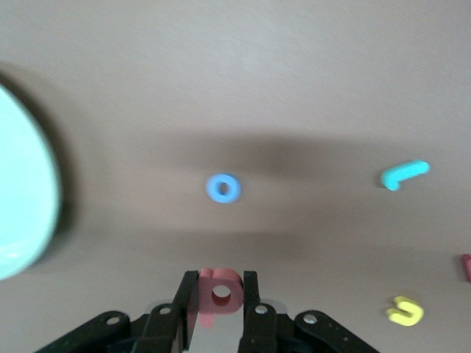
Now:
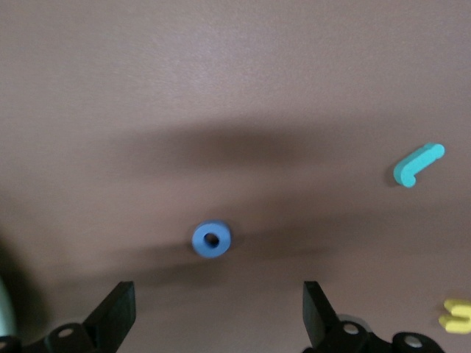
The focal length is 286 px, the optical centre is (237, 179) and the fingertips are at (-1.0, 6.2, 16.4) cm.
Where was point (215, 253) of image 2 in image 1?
[222, 199]
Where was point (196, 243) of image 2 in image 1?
[209, 186]
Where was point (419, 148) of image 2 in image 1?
[408, 161]
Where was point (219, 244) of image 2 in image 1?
[227, 194]
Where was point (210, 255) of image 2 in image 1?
[218, 199]
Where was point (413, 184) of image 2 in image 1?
[396, 188]
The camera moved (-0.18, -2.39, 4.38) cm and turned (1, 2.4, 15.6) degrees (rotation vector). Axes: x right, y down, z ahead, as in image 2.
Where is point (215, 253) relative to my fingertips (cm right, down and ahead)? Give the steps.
Same point in image 1: (222, 199)
Lens distortion: small
With the camera's turn undone = (222, 199) rotated by (-1, -2.4, -15.6) degrees = (217, 209)
Shift in y = 209 − 253 = -44 px
Pixels from centre = 209 − 179 = 30 px
Depth = (focal length × move down − pixels from centre × move ahead) ÷ shift = (286 × (-2.39) − 30 × 4.38) ÷ (-44) = (-683.54 − 131.4) ÷ (-44) = -814.94 ÷ (-44) = 18.5 cm
Right of the camera = (x − centre x) × depth ÷ focal length = (215 − 237) × 18.5 ÷ 286 = -1.4 cm
Down from the camera = (y − centre y) × depth ÷ focal length = (253 − 179) × 18.5 ÷ 286 = 4.8 cm
Offset = (right, down, depth) − fingertips = (-1.4, 4.8, 18.5) − (-1.0, 6.2, 16.4) = (-0.4, -1.4, 2.1) cm
Between the fingers? no
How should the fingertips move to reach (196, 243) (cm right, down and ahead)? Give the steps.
Same point in image 1: (209, 186)
Lens distortion: small
With the camera's turn undone = (209, 186) rotated by (-1, -2.4, -15.6) degrees = (201, 200)
Shift in y = 200 − 243 = -43 px
Pixels from centre = 200 − 179 = 21 px
Depth = (focal length × move down − pixels from centre × move ahead) ÷ shift = (286 × (-2.39) − 21 × 4.38) ÷ (-43) = (-683.54 − 91.98) ÷ (-43) = -775.52 ÷ (-43) = 18.0 cm
Right of the camera = (x − centre x) × depth ÷ focal length = (196 − 237) × 18.0 ÷ 286 = -2.6 cm
Down from the camera = (y − centre y) × depth ÷ focal length = (243 − 179) × 18.0 ÷ 286 = 4.0 cm
Offset = (right, down, depth) − fingertips = (-2.6, 4.0, 18.0) − (-1.0, 6.2, 16.4) = (-1.6, -2.2, 1.6) cm
Between the fingers? no
